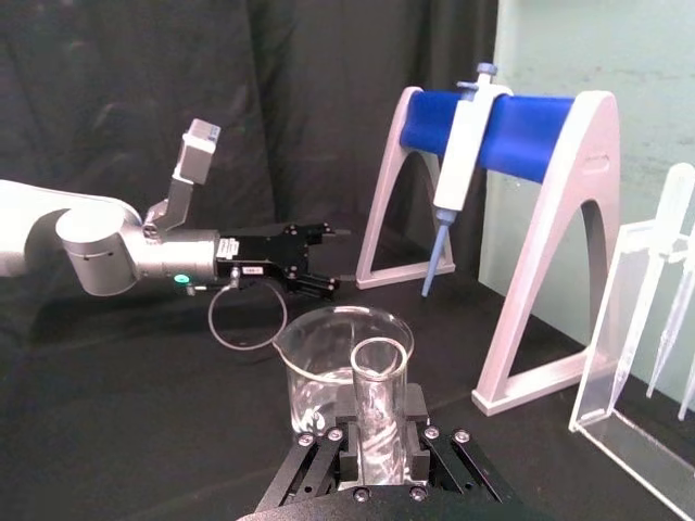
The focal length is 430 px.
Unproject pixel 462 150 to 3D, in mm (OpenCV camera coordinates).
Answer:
(111, -107, 410)

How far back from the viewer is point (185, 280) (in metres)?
0.45

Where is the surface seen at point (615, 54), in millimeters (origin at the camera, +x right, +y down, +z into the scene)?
(427, -329, 673)

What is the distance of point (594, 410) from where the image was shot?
1.201 ft

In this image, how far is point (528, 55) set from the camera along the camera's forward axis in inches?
32.54

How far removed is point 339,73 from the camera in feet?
2.78

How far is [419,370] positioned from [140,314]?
0.38m

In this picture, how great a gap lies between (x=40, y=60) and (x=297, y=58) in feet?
1.38

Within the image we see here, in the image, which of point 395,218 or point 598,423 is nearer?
point 598,423

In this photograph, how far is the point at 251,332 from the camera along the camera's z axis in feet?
1.72

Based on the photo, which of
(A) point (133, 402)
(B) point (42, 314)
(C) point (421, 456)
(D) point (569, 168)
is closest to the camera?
(C) point (421, 456)

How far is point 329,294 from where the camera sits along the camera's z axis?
444 mm

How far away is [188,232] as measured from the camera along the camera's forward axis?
1.470 feet

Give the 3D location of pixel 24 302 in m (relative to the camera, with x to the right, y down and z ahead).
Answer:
(-0.602, 0.076, 0.790)

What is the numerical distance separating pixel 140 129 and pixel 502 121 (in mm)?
634

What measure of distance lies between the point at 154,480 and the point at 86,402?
13.6cm

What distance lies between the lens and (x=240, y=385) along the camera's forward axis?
0.44 m

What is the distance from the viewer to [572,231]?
2.657ft

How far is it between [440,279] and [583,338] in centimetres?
38.8

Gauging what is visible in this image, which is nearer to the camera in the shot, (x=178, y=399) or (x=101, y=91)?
(x=178, y=399)

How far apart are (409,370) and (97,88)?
681mm

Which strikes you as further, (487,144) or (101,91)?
(101,91)

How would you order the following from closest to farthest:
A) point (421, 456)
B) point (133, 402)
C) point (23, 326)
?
point (421, 456)
point (133, 402)
point (23, 326)
